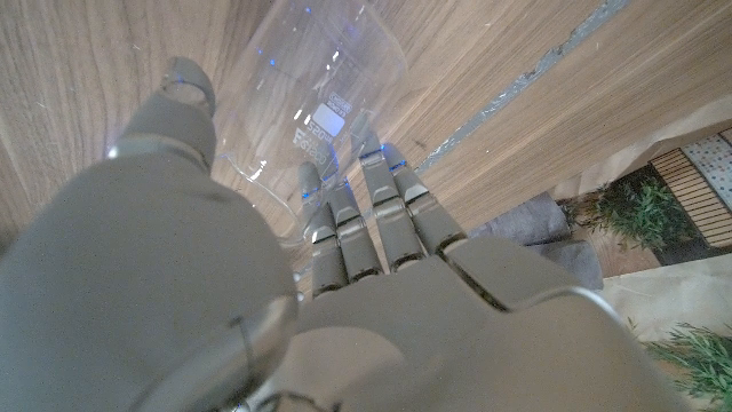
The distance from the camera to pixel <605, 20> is 21cm.
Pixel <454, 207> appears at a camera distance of 43cm.
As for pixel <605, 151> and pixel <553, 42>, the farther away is pixel <605, 151>.
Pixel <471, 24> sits 19cm from the camera.
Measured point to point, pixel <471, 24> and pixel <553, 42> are 8cm apart.
